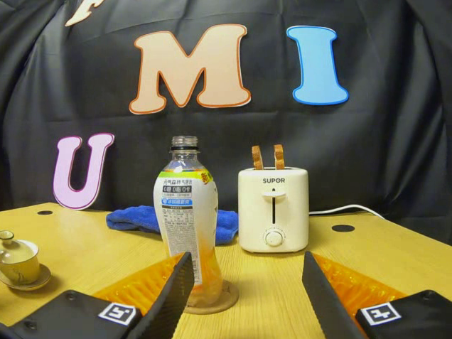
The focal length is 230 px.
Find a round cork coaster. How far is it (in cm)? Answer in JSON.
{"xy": [226, 301], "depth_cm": 23.5}
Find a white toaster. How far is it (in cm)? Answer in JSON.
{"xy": [273, 190], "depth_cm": 39.3}
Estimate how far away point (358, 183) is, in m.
0.642
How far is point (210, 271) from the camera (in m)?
0.220
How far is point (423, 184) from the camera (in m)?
0.603
